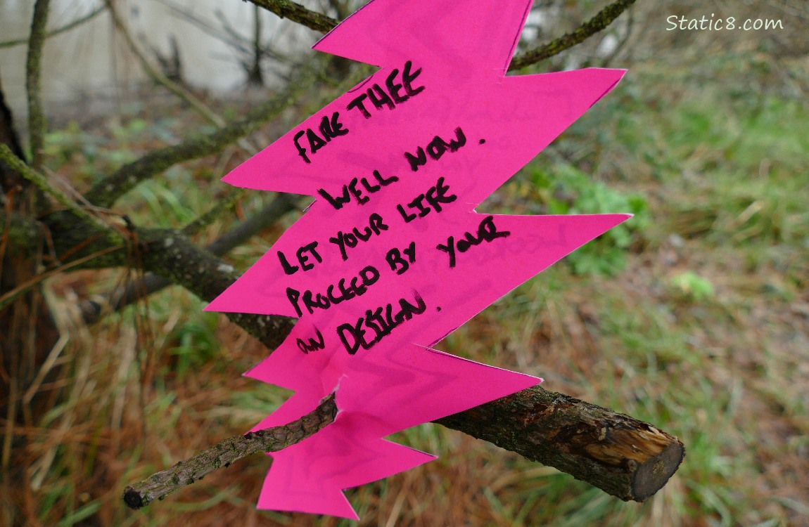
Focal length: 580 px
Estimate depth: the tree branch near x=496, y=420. About 32.2 cm.
